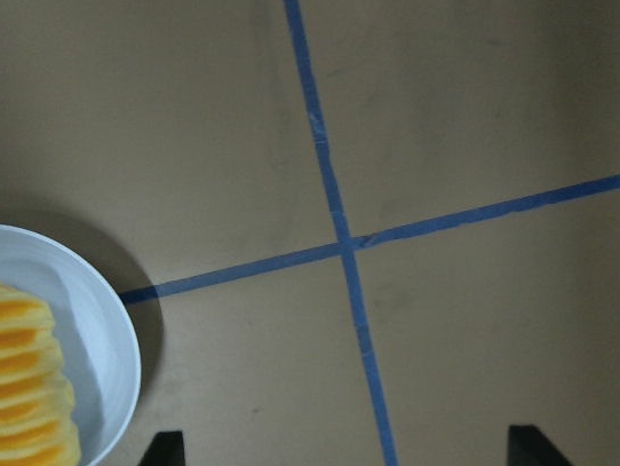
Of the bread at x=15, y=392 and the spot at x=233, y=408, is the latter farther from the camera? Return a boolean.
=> True
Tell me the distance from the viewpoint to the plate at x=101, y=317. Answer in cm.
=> Approx. 38.5cm
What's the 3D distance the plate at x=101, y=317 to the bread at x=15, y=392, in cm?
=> Approx. 7.3cm
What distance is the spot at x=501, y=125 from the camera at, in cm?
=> Approx. 37.6cm
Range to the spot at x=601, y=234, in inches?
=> Approx. 15.4in
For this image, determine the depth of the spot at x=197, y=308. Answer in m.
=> Approx. 0.389m
